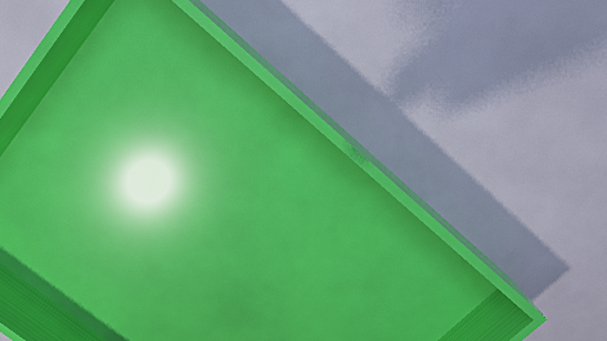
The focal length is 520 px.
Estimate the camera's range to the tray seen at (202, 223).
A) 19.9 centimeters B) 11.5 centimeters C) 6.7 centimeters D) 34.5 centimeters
D
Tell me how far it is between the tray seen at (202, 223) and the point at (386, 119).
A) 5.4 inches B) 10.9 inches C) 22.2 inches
A
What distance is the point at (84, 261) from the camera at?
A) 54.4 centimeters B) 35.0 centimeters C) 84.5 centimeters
B
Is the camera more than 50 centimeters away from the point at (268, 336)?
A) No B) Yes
A
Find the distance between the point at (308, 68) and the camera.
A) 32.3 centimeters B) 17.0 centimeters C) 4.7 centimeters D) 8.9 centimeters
A
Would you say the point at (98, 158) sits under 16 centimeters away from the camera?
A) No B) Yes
A
